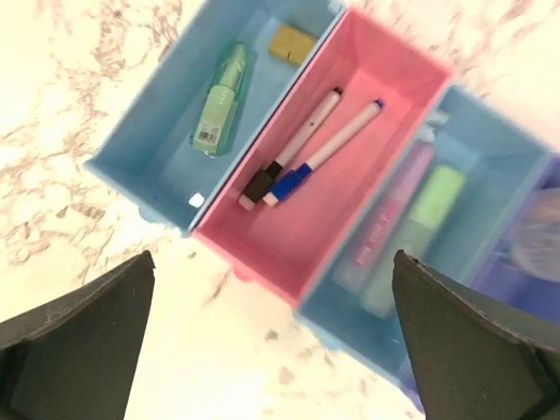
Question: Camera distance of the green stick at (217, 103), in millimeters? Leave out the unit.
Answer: 301

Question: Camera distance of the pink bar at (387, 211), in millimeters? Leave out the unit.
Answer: 297

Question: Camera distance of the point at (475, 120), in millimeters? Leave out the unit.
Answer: 268

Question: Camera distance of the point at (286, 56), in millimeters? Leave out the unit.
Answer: 302

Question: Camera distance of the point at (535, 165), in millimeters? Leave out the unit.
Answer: 247

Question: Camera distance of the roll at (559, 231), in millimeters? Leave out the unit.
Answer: 263

